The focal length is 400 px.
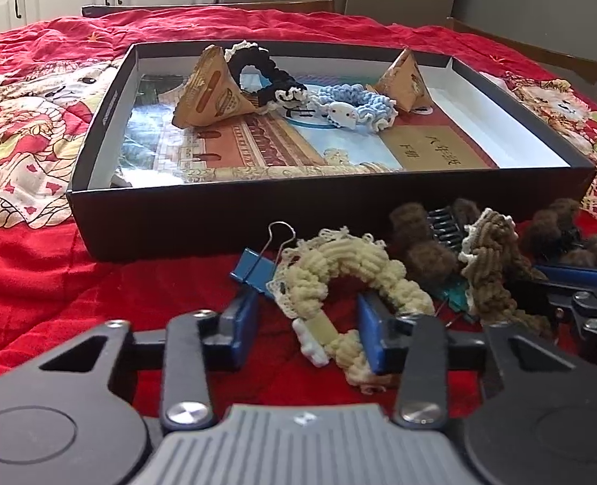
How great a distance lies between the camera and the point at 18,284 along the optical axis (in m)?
0.16

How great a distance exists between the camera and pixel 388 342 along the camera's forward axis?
0.329ft

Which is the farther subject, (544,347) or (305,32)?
(305,32)

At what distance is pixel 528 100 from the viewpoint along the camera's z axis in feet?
1.36

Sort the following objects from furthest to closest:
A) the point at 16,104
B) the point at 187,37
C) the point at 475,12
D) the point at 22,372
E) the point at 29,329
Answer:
the point at 475,12 > the point at 187,37 > the point at 16,104 > the point at 29,329 > the point at 22,372

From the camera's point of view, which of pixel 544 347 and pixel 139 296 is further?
pixel 139 296

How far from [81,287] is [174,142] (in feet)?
0.39

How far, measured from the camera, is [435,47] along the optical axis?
1.678 feet

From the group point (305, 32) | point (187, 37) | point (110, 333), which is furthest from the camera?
point (305, 32)

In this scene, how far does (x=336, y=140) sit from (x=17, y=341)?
0.749 feet

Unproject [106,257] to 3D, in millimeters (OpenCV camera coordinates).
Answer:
(-92, 9, 175)

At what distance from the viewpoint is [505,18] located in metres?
1.15

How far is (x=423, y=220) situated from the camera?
18.0 centimetres

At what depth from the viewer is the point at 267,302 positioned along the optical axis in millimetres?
171

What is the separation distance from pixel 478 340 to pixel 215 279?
0.12 metres

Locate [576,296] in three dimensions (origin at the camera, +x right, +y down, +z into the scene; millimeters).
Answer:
(116, 26, 138)

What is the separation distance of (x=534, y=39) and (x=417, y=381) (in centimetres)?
142.9

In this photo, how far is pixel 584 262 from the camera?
0.571 ft

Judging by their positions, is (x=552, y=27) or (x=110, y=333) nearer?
(x=110, y=333)

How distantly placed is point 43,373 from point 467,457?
0.08 m

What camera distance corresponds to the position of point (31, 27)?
43.9 centimetres

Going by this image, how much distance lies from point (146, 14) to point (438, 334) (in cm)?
60.0

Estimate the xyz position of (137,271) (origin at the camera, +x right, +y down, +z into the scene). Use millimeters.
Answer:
(-75, 15, 176)
